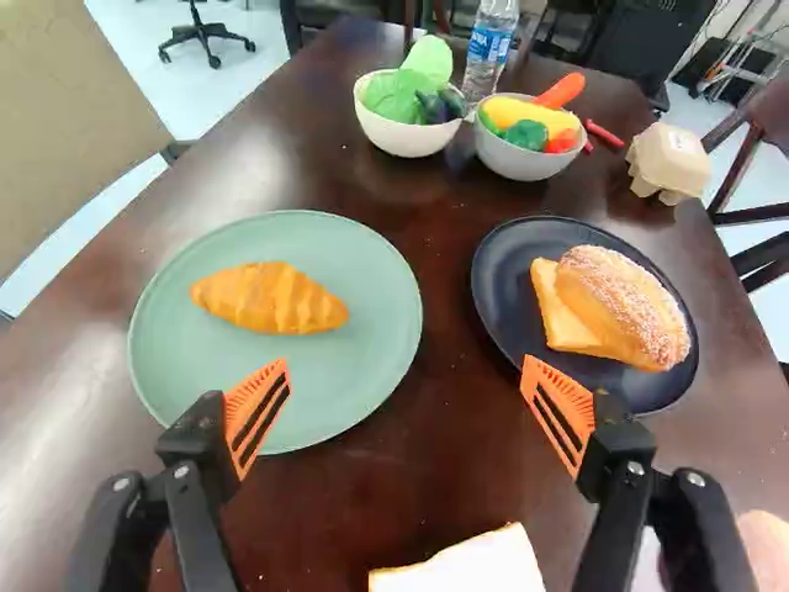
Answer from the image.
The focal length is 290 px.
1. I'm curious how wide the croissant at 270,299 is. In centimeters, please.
About 6.5 cm, judging by the image.
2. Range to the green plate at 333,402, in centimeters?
24.6 cm or so.
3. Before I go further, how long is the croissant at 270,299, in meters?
Probably 0.132 m.
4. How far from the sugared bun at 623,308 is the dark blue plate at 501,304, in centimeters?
It's about 10.9 cm.
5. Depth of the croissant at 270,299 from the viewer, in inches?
Depth: 9.8 in.
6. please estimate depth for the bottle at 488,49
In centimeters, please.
The depth is 44.0 cm.
